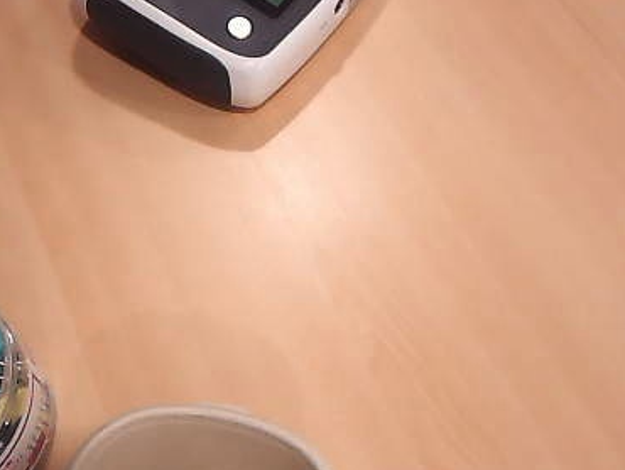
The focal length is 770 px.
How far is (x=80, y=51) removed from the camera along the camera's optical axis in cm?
48.4

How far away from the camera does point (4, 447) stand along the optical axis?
0.304 m

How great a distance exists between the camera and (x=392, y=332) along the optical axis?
391 mm

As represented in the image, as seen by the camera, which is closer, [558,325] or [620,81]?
[558,325]

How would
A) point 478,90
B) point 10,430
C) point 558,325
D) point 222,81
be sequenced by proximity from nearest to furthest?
1. point 10,430
2. point 558,325
3. point 222,81
4. point 478,90

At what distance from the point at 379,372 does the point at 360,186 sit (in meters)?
0.111

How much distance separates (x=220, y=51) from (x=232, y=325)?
15.2 cm

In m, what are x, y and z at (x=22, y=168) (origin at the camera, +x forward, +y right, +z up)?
(0.438, -0.168, 0.039)

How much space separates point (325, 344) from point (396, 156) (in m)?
0.123

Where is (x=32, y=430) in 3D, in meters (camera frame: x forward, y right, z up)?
(0.330, -0.124, -0.087)

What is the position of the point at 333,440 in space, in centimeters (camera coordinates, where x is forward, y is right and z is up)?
(36.1, 1.0, -9.7)

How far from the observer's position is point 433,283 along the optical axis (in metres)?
0.406

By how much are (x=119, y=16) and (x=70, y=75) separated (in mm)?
57

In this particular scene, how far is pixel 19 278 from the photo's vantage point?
0.401 m

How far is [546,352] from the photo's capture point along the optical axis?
1.271 ft

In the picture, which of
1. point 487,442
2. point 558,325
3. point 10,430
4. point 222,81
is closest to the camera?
point 10,430

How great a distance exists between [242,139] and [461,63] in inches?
5.60

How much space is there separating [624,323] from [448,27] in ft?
0.696

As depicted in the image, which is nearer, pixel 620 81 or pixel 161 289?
pixel 161 289

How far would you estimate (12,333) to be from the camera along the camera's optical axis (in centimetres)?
32.2

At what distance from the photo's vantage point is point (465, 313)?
1.303 ft

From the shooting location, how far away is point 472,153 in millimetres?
449

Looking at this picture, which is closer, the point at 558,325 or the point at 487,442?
the point at 487,442
